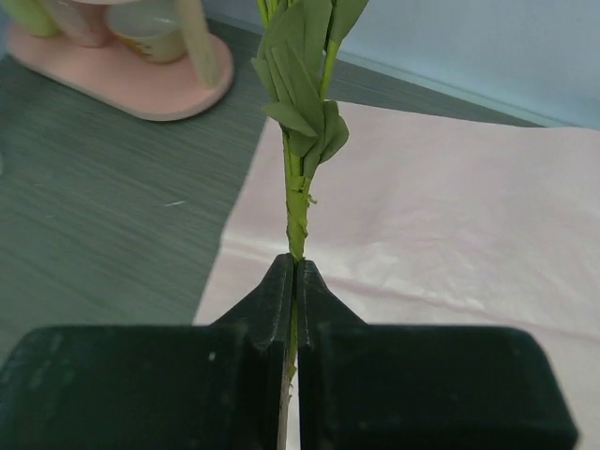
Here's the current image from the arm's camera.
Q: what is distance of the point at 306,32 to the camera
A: 11.6 centimetres
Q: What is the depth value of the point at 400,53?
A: 55.4 centimetres
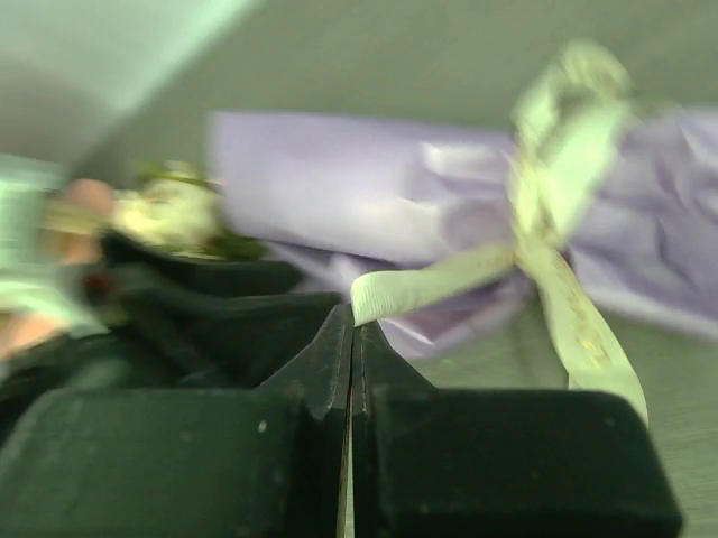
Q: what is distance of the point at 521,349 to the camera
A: 27.4 centimetres
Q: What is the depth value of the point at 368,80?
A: 37.0 centimetres
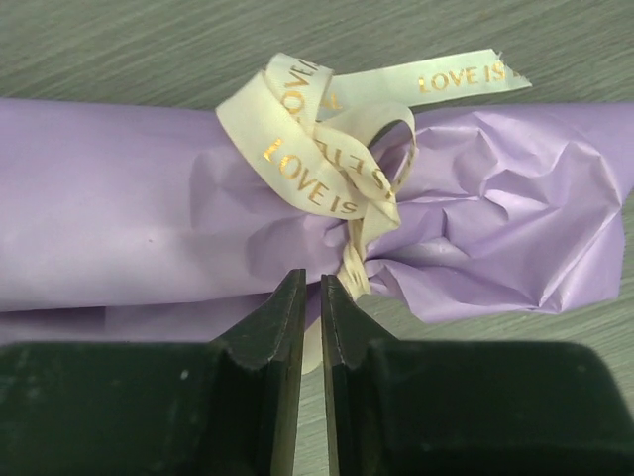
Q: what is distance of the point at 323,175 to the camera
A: 15.9 centimetres
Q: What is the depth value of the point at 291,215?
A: 16.7 centimetres
